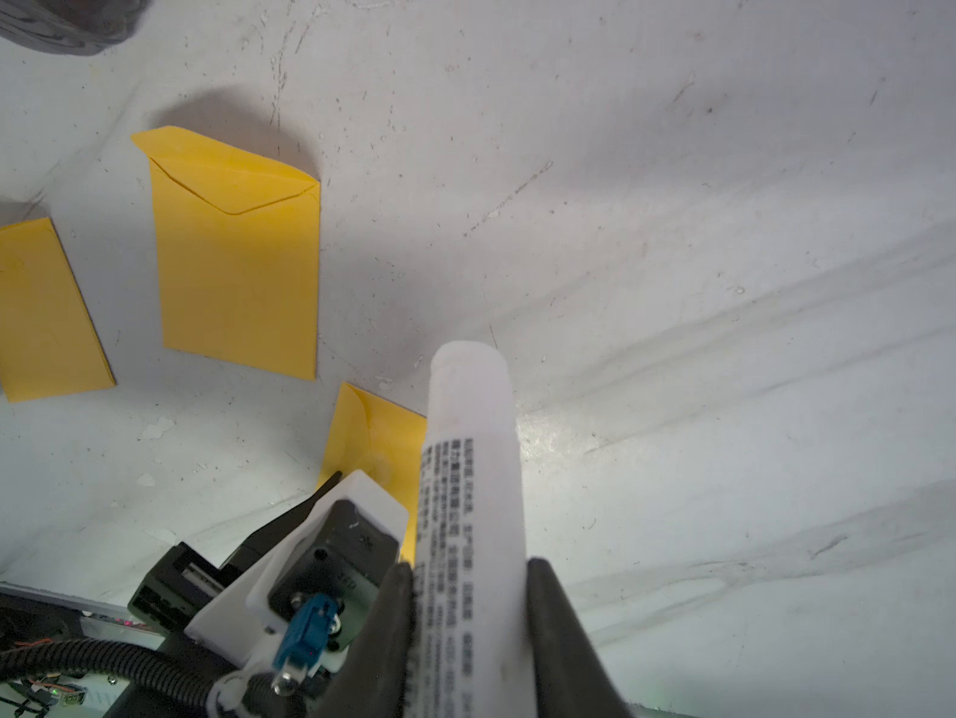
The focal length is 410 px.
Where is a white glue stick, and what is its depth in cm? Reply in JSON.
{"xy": [471, 653], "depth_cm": 6.7}
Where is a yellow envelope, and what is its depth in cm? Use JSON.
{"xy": [234, 204], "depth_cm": 23.4}
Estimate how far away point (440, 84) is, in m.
0.198
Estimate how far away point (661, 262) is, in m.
0.199
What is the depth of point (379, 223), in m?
0.222
